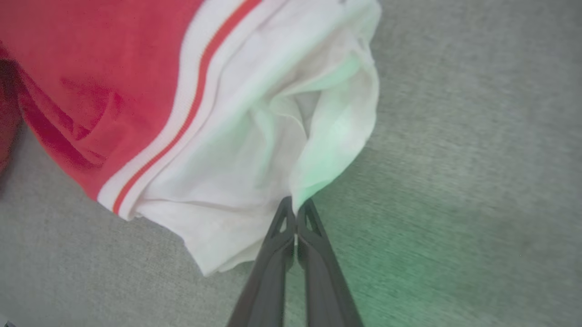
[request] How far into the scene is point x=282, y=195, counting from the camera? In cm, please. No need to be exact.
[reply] The depth is 10 cm.
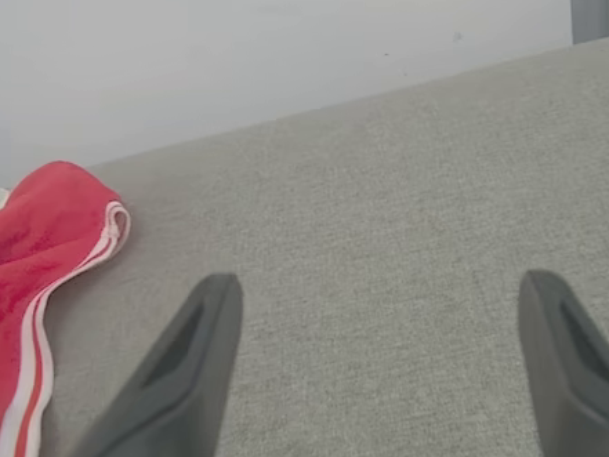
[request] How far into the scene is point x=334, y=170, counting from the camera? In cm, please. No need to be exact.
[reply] The depth is 37 cm.
